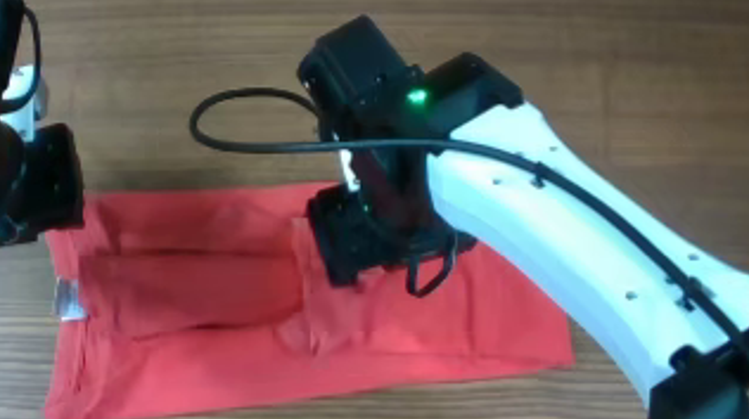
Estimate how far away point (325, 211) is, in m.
0.762
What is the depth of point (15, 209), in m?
0.731
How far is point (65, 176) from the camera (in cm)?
74.1
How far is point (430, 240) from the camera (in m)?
0.756
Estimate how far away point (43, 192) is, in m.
0.741
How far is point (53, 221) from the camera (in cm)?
75.5
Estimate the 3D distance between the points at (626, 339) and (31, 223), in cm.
41.2
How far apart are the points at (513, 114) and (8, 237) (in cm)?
36.5
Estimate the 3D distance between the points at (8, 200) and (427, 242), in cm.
28.9
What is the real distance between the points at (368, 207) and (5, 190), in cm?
23.8
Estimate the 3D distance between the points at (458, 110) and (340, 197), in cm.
19.7
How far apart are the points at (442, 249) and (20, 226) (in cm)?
29.4
